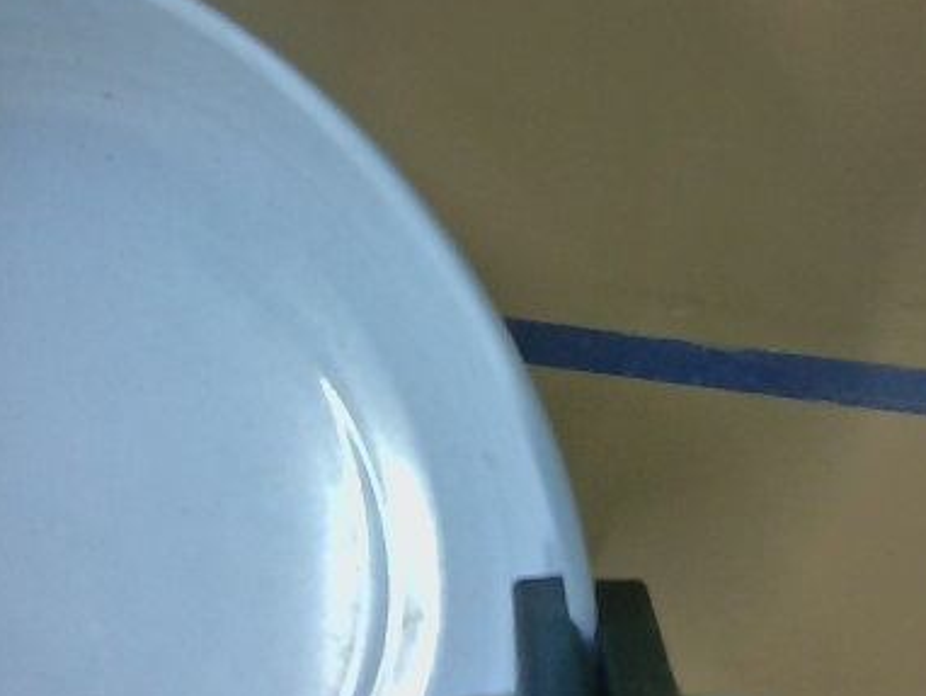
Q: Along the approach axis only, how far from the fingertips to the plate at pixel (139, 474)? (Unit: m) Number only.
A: 0.038
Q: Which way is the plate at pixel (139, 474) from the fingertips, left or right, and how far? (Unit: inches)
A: left by 2.9
